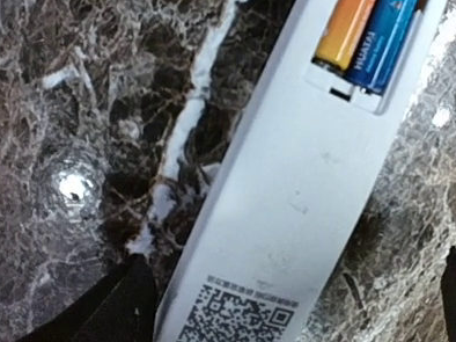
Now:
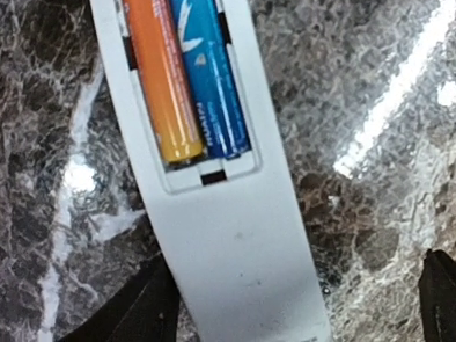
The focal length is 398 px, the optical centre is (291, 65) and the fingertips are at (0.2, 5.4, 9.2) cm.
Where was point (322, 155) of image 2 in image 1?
[425, 108]
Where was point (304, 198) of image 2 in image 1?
[410, 149]
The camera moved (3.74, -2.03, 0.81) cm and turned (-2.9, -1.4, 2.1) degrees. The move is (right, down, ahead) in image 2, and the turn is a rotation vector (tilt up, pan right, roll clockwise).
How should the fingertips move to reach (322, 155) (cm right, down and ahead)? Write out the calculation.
Same point in image 1: (425, 108)
Lens distortion: small
Corrected for the turn = (425, 108) rotated by (2.9, 1.4, -2.1) degrees = (437, 83)
Disparity in x = 437 - 322 = 115 px
Pixels from centre = 437 - 291 = 146 px
Depth = (focal length * move right - pixels from centre * move ahead) / disparity = (398 * 3.74 - 146 * 0.81) / 115 = (1488.52 - 118.26) / 115 = 1370.26 / 115 = 11.9 cm
Right of the camera = (x - centre x) * depth / focal length = (322 - 291) * 11.9 / 398 = 0.9 cm
Down from the camera = (y - centre y) * depth / focal length = (155 - 65) * 11.9 / 398 = 2.7 cm
Offset = (right, down, depth) - fingertips = (0.9, 2.7, 11.9) - (0.2, 5.4, 9.2) = (0.7, -2.7, 2.7) cm
Between the fingers? no
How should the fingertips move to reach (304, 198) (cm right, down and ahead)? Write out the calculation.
Same point in image 1: (410, 149)
Lens distortion: small
Corrected for the turn = (410, 149) rotated by (2.9, 1.4, -2.1) degrees = (422, 124)
Disparity in x = 422 - 304 = 118 px
Pixels from centre = 422 - 291 = 131 px
Depth = (focal length * move right - pixels from centre * move ahead) / disparity = (398 * 3.74 - 131 * 0.81) / 118 = (1488.52 - 106.11) / 118 = 1382.41 / 118 = 11.7 cm
Right of the camera ≈ 0.4 cm
Down from the camera ≈ 4.1 cm
Offset = (right, down, depth) - fingertips = (0.4, 4.1, 11.7) - (0.2, 5.4, 9.2) = (0.2, -1.3, 2.5) cm
Between the fingers? no
